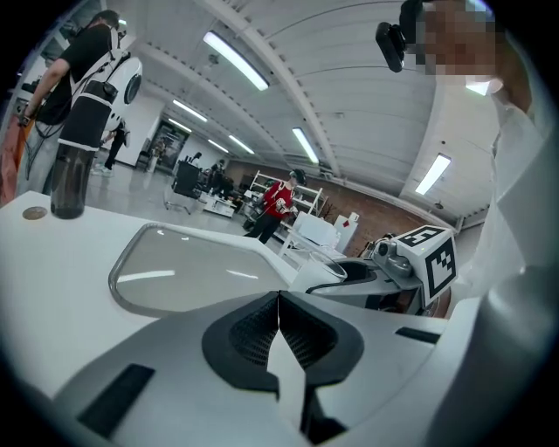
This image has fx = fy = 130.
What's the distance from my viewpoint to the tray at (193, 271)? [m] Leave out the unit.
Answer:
0.222
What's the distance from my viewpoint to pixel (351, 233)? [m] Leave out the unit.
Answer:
3.024
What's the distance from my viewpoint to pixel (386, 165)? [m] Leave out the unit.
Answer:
2.351
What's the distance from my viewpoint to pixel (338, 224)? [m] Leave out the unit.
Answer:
3.242
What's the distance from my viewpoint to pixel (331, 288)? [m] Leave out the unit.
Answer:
0.131
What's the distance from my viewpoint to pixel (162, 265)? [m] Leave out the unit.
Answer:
0.184
